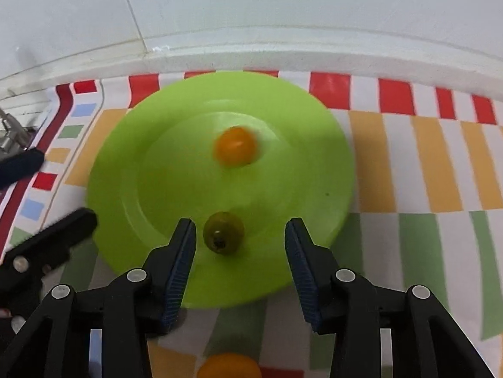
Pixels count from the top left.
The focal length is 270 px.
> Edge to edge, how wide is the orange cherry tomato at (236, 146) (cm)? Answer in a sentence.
The real-world width of the orange cherry tomato at (236, 146) is close to 3.7 centimetres.
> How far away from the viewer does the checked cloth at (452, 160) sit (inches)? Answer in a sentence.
Relative to the camera, the checked cloth at (452, 160) sits at a depth of 7.7 inches.
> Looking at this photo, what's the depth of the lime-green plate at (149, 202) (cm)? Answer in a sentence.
In this image, the depth of the lime-green plate at (149, 202) is roughly 20.4 centimetres.
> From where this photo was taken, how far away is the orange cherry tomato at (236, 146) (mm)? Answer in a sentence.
The orange cherry tomato at (236, 146) sits 206 millimetres from the camera.
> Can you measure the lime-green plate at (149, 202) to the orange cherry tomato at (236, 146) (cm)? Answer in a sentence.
The vector from the lime-green plate at (149, 202) to the orange cherry tomato at (236, 146) has a length of 8.4 centimetres.
